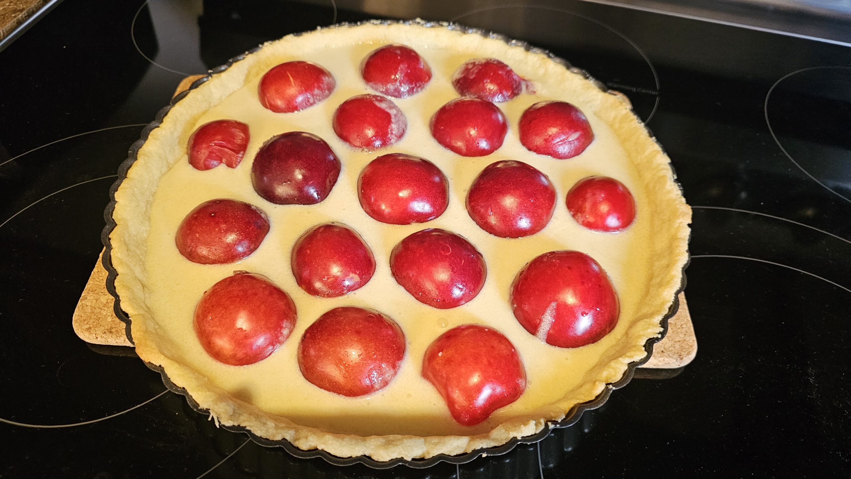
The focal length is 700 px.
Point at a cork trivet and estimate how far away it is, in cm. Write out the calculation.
Location: (111, 330)
Opposite edges: (82, 296), (694, 338)
Span in pixels = sqrt((694 - 82)^2 + (338 - 296)^2) = 613 px
Actual span: about 31.0 cm
Depth = focal length * actual span / span in pixels = 700 * 31.0 / 613 = 35.4 cm
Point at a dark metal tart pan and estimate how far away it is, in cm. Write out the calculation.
Location: (373, 463)
Opposite edges: (113, 186), (628, 378)
Span in pixels = sqrt((628 - 113)^2 + (378 - 186)^2) = 550 px
Actual span: about 23.1 cm
Depth = focal length * actual span / span in pixels = 700 * 23.1 / 550 = 29.4 cm
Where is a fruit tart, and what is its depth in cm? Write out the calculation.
Location: (395, 242)
Opposite edges: (110, 247), (688, 234)
Span in pixels = sqrt((688 - 110)^2 + (247 - 234)^2) = 578 px
Actual span: about 28.8 cm
Depth = focal length * actual span / span in pixels = 700 * 28.8 / 578 = 34.9 cm
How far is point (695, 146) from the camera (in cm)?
46.1
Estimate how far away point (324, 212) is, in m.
0.363
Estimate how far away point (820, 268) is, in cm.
39.9
